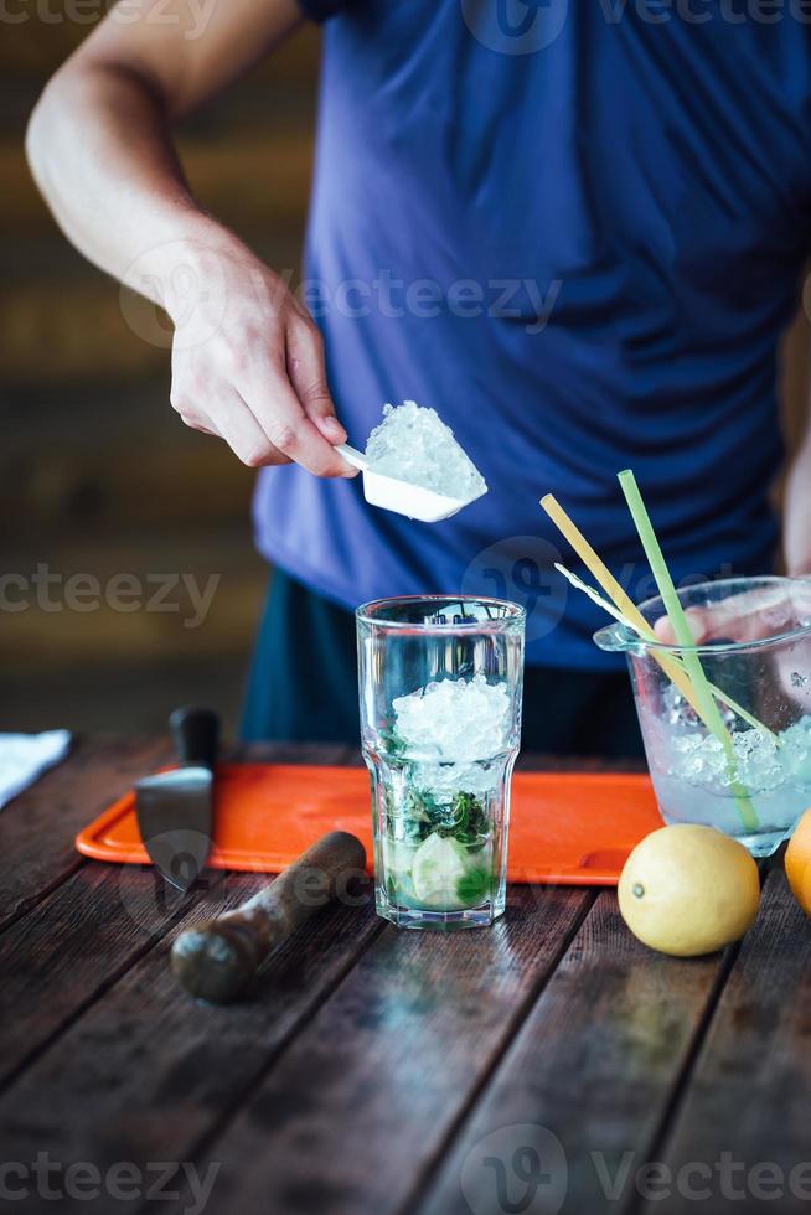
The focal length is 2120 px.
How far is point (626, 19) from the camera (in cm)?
120.0
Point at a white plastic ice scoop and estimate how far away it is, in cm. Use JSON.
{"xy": [416, 466], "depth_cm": 100.2}
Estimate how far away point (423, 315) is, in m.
1.267
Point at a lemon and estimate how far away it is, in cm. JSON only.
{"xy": [688, 890], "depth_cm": 92.5}
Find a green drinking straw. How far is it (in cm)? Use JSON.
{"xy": [686, 642], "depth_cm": 103.6}
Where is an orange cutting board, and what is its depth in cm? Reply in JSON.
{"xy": [334, 799], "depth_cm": 114.8}
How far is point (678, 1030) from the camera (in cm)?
87.8
